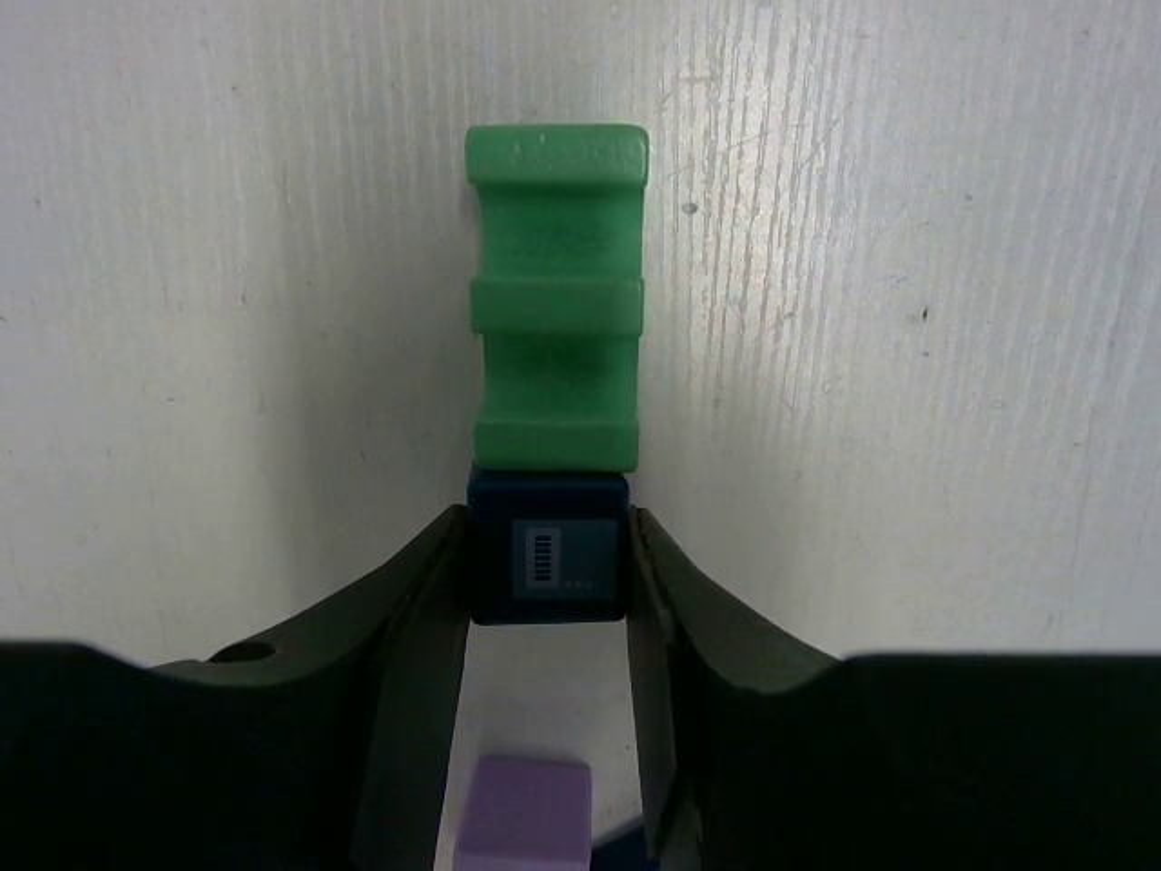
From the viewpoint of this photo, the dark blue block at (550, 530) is 13.1 centimetres away.
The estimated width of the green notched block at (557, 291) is 3.0 centimetres.
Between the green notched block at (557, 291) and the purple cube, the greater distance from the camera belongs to the purple cube.
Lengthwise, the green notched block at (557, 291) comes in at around 5.8 centimetres.
